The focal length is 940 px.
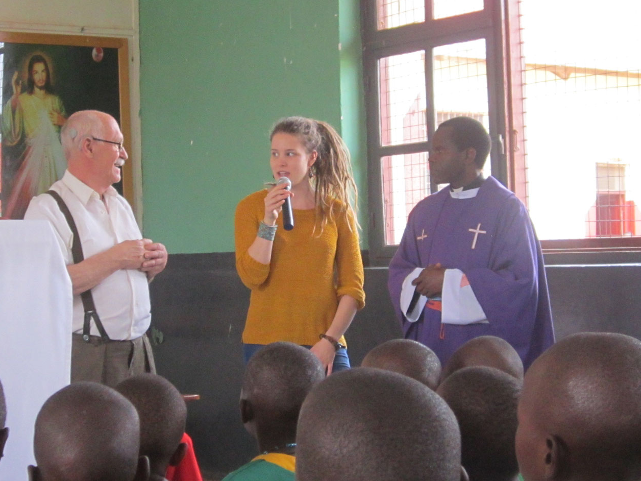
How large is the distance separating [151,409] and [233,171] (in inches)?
159

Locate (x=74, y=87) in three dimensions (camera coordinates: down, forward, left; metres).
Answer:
(-1.04, 6.36, 1.67)

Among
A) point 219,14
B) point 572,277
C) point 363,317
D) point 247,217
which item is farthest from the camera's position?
point 219,14

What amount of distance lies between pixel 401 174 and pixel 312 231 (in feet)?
6.13

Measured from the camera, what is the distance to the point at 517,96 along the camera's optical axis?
4.62 metres

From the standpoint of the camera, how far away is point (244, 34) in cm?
575

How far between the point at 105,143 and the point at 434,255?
3.90ft

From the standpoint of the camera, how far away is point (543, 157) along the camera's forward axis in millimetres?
4510

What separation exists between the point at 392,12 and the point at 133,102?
220 centimetres

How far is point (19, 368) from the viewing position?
244cm

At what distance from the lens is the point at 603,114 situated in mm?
4281

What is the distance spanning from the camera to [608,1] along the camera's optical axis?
4.31 metres

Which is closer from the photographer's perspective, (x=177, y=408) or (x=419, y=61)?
(x=177, y=408)

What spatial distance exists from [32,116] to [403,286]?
3.79 m

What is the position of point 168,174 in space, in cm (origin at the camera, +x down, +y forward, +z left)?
(-44, 631, 102)

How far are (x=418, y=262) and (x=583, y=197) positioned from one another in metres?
1.25

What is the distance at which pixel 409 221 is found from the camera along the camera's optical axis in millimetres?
3494

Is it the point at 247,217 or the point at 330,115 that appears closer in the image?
the point at 247,217

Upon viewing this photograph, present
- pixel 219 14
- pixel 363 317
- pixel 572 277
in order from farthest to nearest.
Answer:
pixel 219 14
pixel 363 317
pixel 572 277

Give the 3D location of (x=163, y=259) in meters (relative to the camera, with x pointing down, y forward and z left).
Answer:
(0.06, 2.97, 0.50)

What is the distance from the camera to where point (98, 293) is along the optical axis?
9.48ft

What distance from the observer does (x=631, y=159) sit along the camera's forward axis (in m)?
4.16

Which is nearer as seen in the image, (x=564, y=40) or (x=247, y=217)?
(x=247, y=217)
